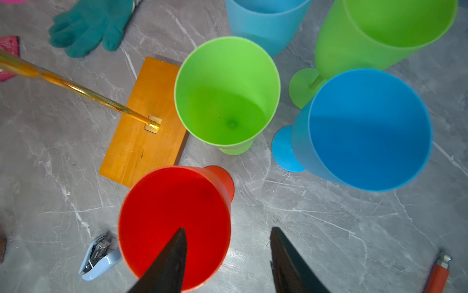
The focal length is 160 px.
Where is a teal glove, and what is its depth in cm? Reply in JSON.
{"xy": [95, 21], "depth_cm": 32.2}
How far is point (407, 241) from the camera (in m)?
0.25
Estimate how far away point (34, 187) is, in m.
0.31
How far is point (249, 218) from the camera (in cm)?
27.2
